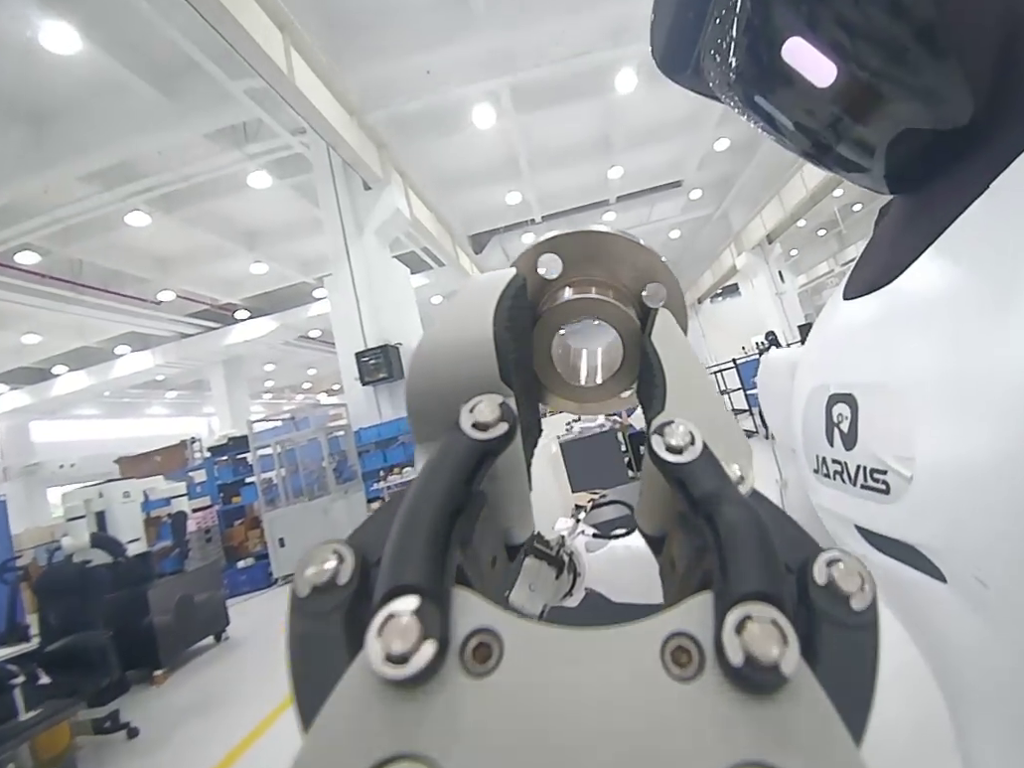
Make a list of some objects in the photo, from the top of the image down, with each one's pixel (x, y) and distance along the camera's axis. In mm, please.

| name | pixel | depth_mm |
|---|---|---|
| black wall-mounted box | [380, 364] | 5866 |
| blue storage bin | [239, 580] | 4824 |

